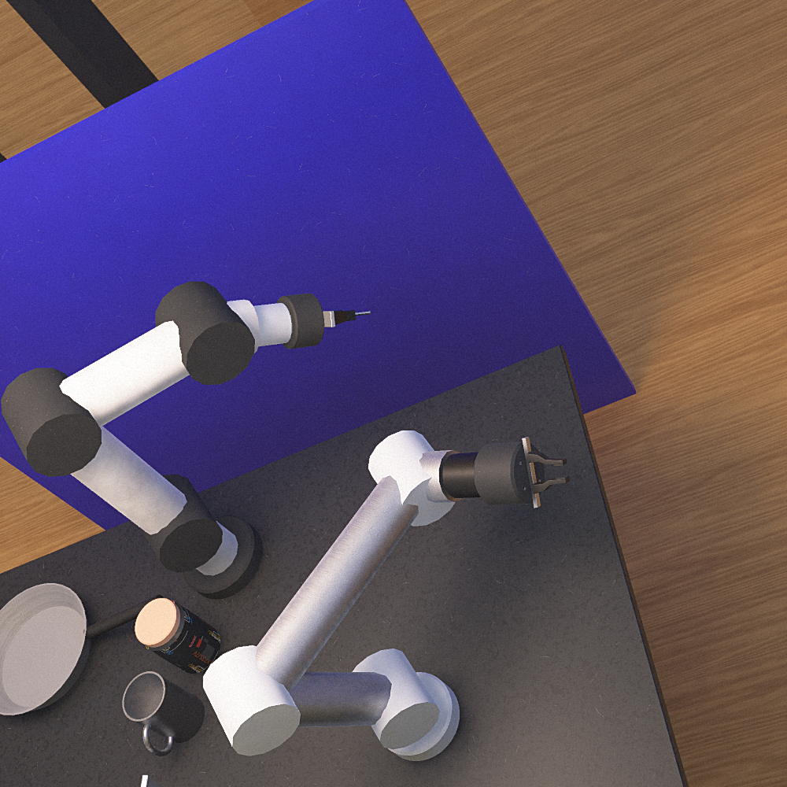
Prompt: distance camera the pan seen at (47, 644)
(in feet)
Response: 7.5 ft

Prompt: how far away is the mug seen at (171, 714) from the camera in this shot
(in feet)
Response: 6.5 ft

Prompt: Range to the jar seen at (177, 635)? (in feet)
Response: 6.6 ft

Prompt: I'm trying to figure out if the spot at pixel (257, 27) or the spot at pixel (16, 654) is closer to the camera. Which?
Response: the spot at pixel (16, 654)

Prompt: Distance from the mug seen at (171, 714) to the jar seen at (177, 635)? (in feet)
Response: 0.4 ft

